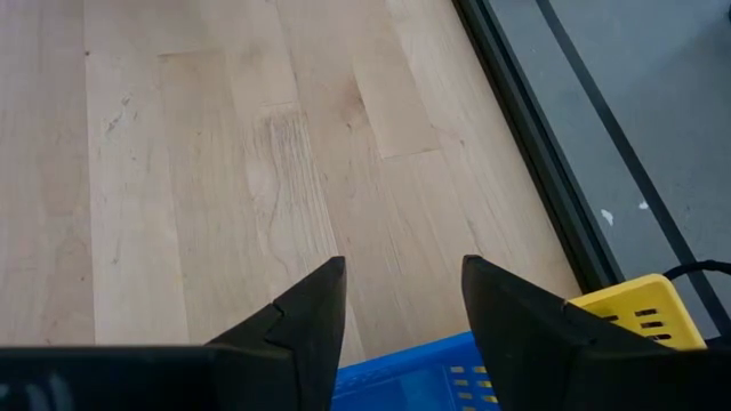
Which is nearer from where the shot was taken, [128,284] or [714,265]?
[128,284]

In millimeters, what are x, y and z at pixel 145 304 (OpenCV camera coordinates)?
(-126, 55, 207)

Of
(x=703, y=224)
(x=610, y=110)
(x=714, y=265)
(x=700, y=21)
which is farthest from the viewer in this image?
(x=700, y=21)

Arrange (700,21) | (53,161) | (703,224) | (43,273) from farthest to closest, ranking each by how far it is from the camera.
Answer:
(700,21)
(703,224)
(53,161)
(43,273)

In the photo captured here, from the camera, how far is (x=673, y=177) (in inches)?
55.25

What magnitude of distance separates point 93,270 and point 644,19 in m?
2.32

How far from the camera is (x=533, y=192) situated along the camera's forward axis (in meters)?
0.28

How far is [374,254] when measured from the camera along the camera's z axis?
239mm

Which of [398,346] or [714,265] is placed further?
[714,265]

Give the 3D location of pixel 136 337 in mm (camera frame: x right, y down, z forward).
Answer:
(-127, 71, 200)

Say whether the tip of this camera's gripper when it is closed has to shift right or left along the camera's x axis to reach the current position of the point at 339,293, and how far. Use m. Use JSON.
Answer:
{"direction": "left", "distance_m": 0.017}

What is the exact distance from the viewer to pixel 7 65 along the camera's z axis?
24.6 cm

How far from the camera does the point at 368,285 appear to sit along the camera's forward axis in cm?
23.1

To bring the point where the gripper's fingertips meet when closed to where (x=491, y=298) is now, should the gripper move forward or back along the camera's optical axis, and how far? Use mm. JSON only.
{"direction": "back", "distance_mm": 24}

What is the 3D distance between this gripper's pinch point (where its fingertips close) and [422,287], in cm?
13.4

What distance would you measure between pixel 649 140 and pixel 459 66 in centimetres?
155.7

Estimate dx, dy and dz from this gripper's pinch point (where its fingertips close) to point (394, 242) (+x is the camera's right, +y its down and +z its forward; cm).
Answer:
(0.7, 0.5, 13.5)

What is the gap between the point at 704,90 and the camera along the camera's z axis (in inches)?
63.47

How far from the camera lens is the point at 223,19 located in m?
0.29

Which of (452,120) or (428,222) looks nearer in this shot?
(428,222)

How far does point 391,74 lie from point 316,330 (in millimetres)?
261

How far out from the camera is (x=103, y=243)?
215 millimetres

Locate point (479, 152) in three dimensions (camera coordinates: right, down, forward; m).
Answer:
(0.085, -0.042, 0.281)

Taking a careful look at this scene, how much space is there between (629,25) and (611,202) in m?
0.99

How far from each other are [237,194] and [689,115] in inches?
77.99

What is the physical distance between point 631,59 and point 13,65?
2.04m

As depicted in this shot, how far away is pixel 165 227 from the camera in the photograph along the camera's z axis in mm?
224
